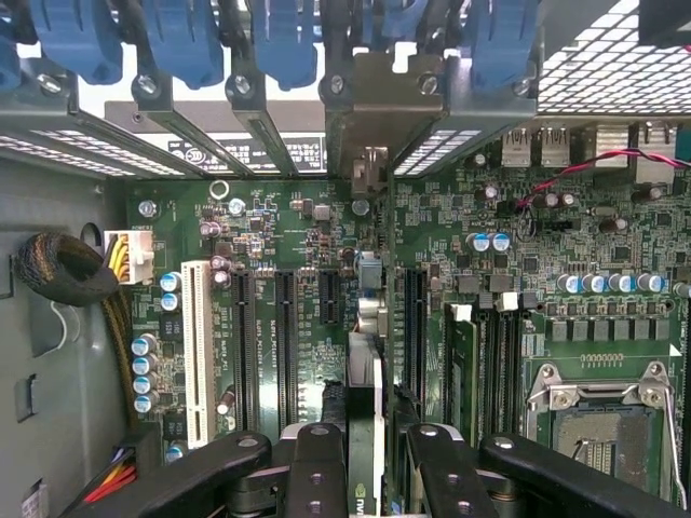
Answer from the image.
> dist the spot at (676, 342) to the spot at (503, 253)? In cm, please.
10.1 centimeters
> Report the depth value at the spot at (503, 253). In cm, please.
20.6 centimeters
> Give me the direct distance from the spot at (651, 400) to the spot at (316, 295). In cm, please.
17.5 centimeters
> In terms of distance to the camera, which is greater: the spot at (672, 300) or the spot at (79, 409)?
the spot at (672, 300)
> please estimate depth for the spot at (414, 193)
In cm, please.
20.3 centimeters
